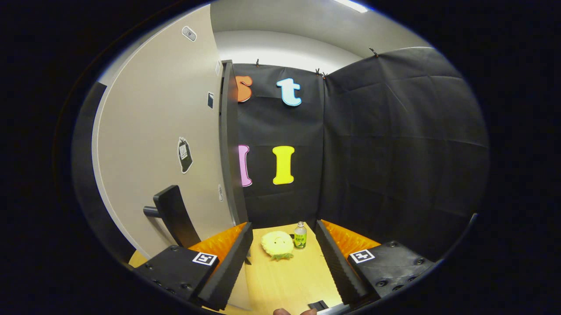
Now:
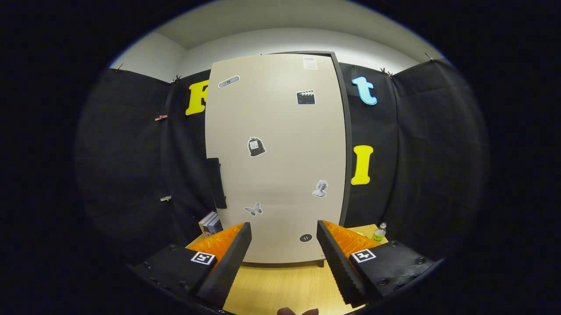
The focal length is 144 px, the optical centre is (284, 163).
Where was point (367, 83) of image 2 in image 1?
[293, 85]
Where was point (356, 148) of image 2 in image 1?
[275, 149]
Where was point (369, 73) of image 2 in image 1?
[299, 74]
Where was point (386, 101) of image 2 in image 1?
[313, 101]
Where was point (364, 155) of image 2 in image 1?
[284, 155]
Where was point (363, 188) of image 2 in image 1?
[287, 188]
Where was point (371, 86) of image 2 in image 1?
[297, 87]
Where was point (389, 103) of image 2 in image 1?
[316, 102]
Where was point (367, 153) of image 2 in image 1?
[288, 153]
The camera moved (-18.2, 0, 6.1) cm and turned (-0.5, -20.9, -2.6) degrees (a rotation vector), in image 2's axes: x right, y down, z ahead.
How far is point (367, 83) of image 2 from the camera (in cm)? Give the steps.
Match in image 1: (293, 85)
Lens distortion: too large to triangulate
Depth: about 76.4 cm
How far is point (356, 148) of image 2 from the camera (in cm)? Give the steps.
Match in image 1: (275, 149)
Lens distortion: too large to triangulate
Depth: about 86.1 cm
